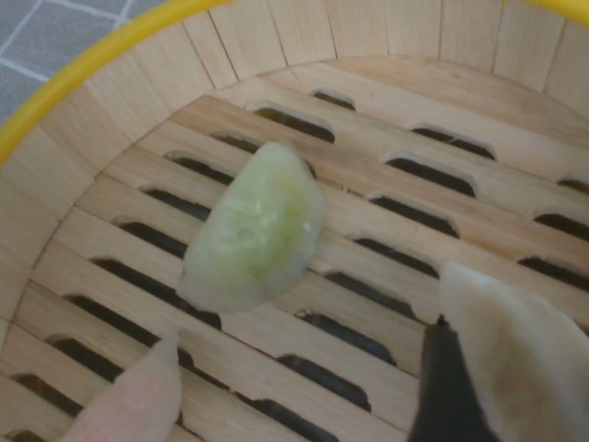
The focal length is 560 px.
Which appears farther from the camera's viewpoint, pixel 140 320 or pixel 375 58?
pixel 375 58

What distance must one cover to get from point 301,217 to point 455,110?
6.7 cm

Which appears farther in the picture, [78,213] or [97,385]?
[78,213]

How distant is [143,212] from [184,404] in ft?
0.215

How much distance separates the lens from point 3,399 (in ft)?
0.555

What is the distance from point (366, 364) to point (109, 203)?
10.1cm

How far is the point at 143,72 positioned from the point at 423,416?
0.469 ft

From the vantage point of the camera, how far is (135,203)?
189 mm

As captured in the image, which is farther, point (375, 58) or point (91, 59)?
point (375, 58)

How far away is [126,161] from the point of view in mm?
197

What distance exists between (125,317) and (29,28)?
0.591 feet

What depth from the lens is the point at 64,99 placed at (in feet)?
0.556

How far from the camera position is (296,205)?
165 mm

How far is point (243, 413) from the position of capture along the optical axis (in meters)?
0.152

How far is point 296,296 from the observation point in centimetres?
16.4

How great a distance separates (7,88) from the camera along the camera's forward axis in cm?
26.5

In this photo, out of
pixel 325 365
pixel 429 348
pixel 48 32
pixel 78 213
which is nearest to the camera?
pixel 429 348

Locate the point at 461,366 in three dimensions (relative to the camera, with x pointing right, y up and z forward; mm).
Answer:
(28, -25, 93)

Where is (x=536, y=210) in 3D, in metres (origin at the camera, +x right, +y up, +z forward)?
(0.073, 0.003, 0.166)

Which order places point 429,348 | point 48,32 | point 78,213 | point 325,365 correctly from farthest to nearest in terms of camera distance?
point 48,32 > point 78,213 > point 325,365 > point 429,348

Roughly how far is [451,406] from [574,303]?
8.1 cm

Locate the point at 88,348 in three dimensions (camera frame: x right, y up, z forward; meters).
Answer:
(-0.062, -0.039, 0.172)

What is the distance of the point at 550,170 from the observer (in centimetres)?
17.1
